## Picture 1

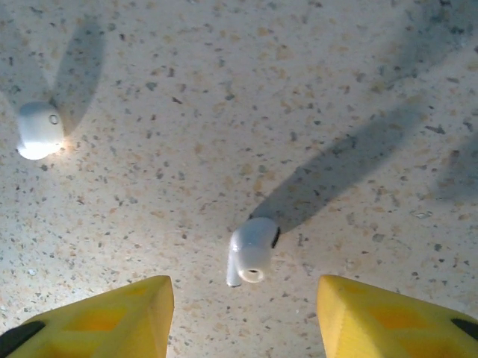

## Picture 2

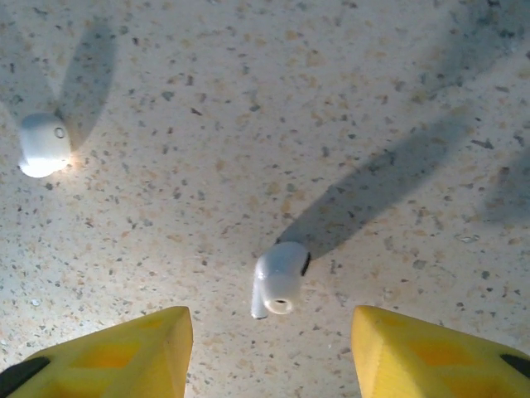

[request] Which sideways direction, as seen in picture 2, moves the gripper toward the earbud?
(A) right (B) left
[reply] B
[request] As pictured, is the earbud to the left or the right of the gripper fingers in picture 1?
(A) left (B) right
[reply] A
